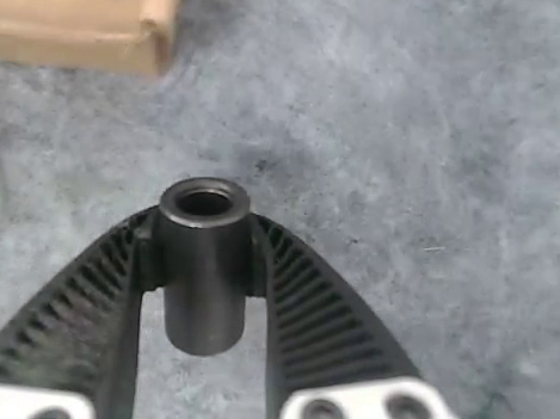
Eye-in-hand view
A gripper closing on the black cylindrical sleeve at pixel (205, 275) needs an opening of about 2 centimetres.
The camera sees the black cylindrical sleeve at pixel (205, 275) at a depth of 11 centimetres.
